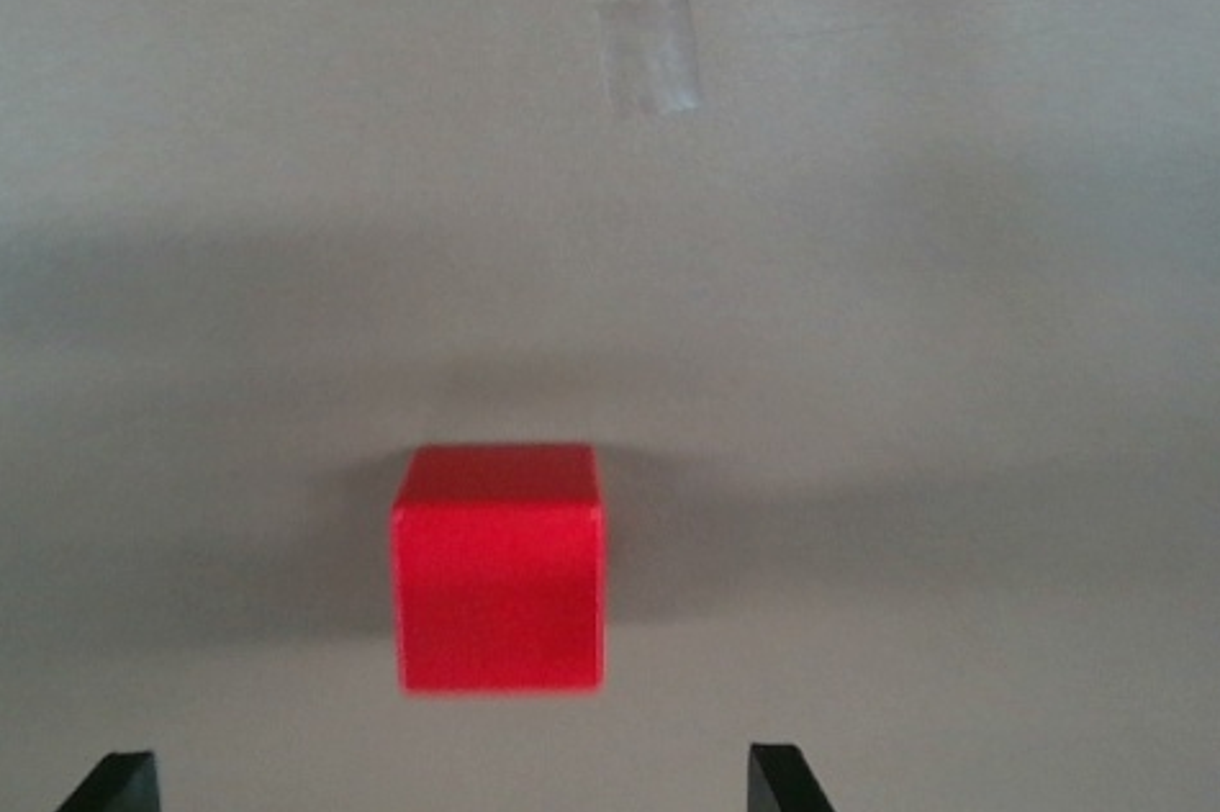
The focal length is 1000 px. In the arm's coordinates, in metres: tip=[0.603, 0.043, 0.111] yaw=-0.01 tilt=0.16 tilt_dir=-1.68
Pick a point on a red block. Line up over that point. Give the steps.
Red block: pixel (499, 522)
Where the gripper would land: (482, 576)
Offset right in the picture ≈ 0.005 m
Offset up in the picture ≈ 0.014 m
Picture right, in the arm's axes = (cos(yaw), sin(yaw)) = (cos(-0.01), sin(-0.01)) = (1.000, -0.010)
Picture up, in the arm's axes = (-sin(yaw), cos(yaw)) = (0.010, 1.000)
Move = offset right * picture right + offset up * picture up = 0.005 * (1.000, -0.010) + 0.014 * (0.010, 1.000) = (0.005, 0.014) m
Target = tip + move = (0.603, 0.043) + (0.005, 0.014) = (0.608, 0.057) m
Length of the move = sqrt(0.005^2 + 0.014^2) = 0.015 m
Lined up before the move (within 0.02 m)? 0.015 < 0.02, so yes
